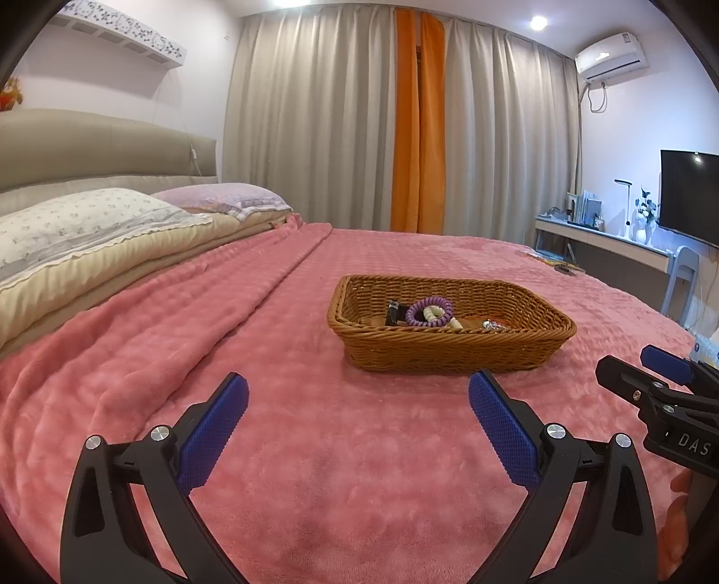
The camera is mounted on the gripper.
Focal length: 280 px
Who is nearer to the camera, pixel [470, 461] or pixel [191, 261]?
pixel [470, 461]

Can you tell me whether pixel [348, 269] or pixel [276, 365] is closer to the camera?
pixel [276, 365]

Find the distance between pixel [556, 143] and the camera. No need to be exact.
about 1718 millimetres

